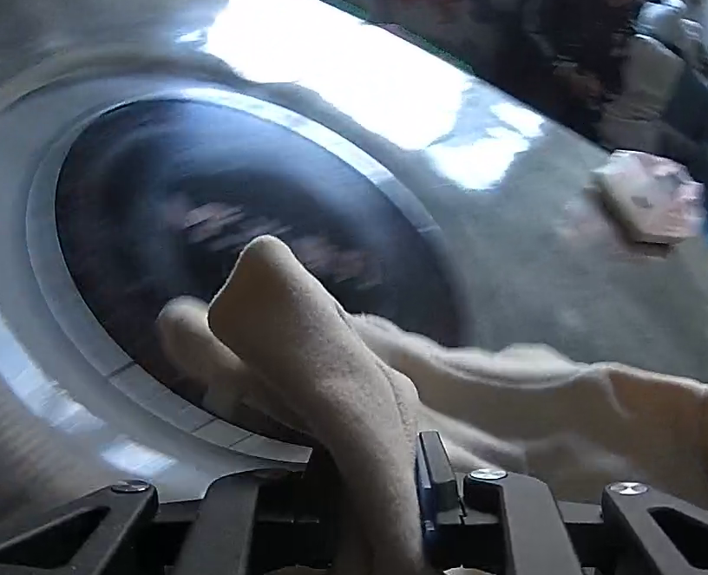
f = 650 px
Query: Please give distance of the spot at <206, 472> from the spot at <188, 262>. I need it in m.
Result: 0.102
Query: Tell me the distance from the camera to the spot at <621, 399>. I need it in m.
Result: 0.249
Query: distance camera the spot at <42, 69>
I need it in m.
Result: 0.309
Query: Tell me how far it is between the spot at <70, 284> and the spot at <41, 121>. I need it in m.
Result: 0.103
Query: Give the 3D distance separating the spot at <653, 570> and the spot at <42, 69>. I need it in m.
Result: 0.353
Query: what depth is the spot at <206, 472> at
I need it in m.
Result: 0.216
